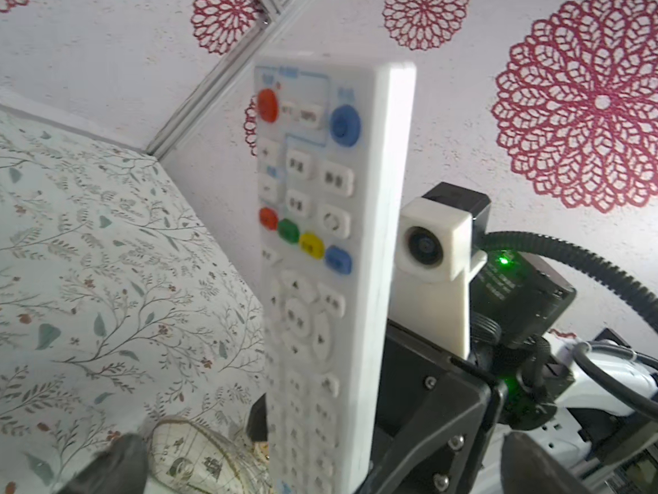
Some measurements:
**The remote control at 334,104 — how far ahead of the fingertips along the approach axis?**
1.3 inches

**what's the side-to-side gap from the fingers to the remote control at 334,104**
Right 0.1 inches

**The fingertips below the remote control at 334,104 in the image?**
Yes

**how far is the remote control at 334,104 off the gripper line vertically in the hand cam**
Up 2.9 inches

